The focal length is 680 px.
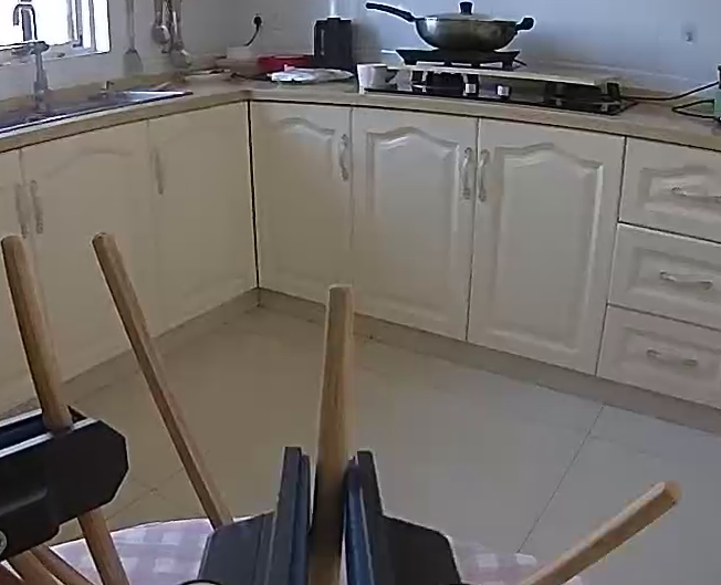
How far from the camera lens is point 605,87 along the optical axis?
1.735m

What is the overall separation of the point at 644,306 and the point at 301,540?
1737 millimetres

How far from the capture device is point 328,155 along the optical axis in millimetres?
2049

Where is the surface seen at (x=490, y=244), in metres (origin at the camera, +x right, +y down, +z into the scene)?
(0.358, -0.131, 1.858)

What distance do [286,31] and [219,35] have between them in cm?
29.5

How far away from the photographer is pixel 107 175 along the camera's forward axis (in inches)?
68.35

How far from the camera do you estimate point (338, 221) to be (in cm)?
212.3

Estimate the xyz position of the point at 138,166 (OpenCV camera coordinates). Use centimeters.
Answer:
(-61.6, -35.4, 181.8)

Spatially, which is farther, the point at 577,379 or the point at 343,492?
the point at 577,379

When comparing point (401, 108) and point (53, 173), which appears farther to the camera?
point (401, 108)

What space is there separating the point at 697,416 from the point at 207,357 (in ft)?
4.713

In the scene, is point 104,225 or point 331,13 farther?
point 331,13

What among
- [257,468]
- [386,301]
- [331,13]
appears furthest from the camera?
[331,13]

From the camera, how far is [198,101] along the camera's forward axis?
1.958 meters

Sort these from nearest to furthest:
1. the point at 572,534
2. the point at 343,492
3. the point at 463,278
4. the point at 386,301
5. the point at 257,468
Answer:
the point at 343,492
the point at 572,534
the point at 257,468
the point at 463,278
the point at 386,301

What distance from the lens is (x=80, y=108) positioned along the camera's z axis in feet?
6.197

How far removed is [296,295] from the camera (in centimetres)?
233.1

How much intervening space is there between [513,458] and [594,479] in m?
0.205

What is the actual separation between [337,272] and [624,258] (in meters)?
0.922

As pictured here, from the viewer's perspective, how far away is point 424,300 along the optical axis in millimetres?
2050

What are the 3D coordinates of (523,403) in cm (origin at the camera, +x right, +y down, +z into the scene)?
(44.8, 30.1, 182.0)

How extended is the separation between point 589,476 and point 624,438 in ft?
0.629

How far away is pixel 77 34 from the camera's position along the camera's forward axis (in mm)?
2225
